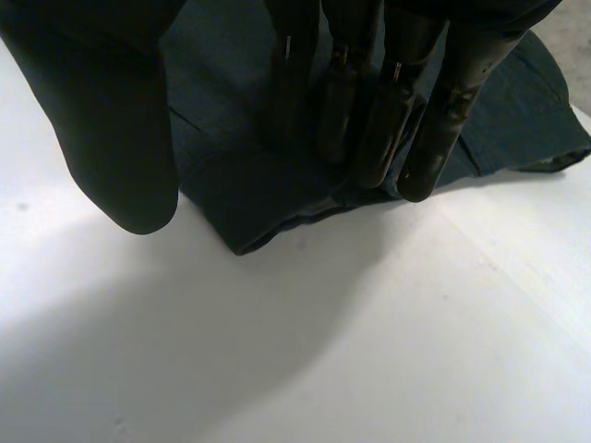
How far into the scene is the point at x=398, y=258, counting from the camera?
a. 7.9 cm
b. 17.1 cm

b

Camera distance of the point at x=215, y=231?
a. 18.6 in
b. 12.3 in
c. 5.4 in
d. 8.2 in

c

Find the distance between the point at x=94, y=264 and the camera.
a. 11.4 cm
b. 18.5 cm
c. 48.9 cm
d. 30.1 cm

a

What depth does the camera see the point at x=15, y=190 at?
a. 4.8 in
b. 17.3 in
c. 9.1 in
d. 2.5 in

a

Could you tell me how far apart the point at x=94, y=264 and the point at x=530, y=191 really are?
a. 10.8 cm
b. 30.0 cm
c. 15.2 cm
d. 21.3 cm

b

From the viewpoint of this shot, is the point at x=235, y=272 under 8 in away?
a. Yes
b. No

a

